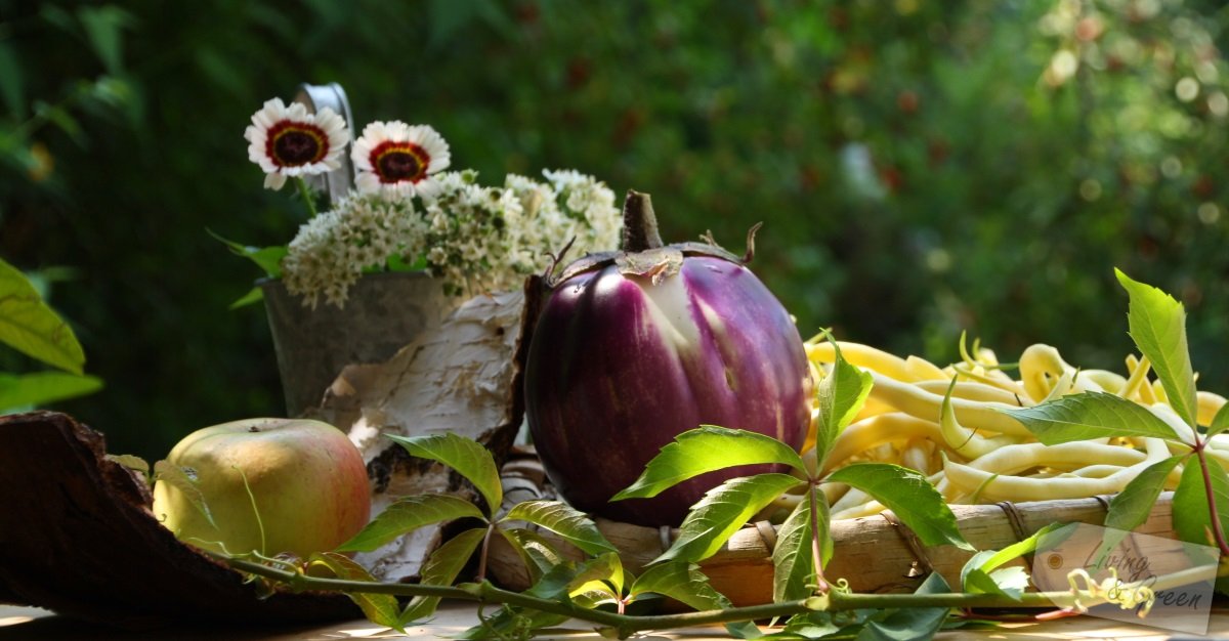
A grasp on the purple eggplant @ [658, 366] requires a jaw opening of about 10 cm.
The estimate for the length of the flower bouquet @ [398, 239] is 16 cm.
The width of the birch bark piece @ [435, 402] is 7 cm.
Comparing the purple eggplant @ [658, 366] with the flower bouquet @ [398, 239], the nearer to the camera is the purple eggplant.
Along its longest axis, the green apple @ [266, 487] measures 7 cm.
